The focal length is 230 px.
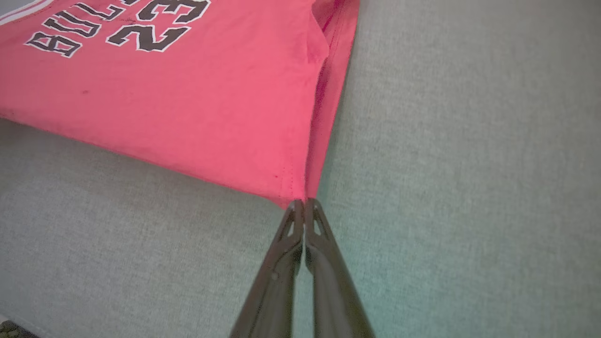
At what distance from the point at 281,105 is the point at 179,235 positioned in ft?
0.389

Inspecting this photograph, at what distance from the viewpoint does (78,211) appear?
18.2 cm

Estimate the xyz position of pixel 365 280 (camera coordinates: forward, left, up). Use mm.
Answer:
(147, -41, -59)

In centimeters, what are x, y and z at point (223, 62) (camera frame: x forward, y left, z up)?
(18.0, 6.1, 9.8)

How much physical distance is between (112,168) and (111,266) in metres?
0.078

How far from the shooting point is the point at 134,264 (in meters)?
0.167

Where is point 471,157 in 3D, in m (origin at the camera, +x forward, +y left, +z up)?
(0.161, -0.120, 0.022)

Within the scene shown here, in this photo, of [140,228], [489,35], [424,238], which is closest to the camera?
[424,238]

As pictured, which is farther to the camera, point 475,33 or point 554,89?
point 475,33

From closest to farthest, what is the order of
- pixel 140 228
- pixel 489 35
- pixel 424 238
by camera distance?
pixel 424 238
pixel 140 228
pixel 489 35

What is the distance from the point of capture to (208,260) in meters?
0.161

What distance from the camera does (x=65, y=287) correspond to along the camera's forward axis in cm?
17.4

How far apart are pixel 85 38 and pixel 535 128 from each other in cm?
38.6

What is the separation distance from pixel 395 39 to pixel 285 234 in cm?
20.5

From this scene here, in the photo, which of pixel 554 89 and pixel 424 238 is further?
pixel 554 89

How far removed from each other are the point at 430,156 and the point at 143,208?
215mm

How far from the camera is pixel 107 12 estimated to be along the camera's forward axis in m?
0.221

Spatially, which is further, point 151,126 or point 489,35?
point 489,35

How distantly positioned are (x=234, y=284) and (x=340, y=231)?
0.080m

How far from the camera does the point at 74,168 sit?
191 millimetres

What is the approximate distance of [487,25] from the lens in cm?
20.2

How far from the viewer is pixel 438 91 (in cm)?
17.9

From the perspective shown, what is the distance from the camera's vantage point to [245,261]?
0.516 ft
